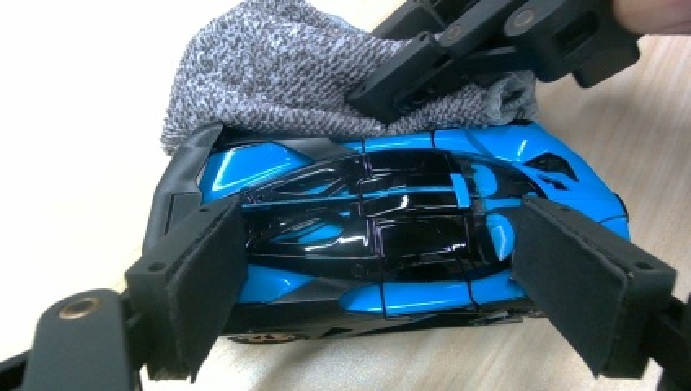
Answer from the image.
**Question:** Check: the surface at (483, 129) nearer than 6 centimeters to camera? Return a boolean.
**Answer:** False

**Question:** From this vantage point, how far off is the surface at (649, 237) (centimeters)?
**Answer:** 13.5 centimeters.

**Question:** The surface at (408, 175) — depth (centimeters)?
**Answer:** 11.4 centimeters.

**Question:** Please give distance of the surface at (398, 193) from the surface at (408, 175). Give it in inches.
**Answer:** 0.3 inches.

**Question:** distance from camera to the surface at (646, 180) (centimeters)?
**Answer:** 14.8 centimeters.

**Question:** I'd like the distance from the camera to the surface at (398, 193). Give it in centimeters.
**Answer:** 11.1 centimeters.

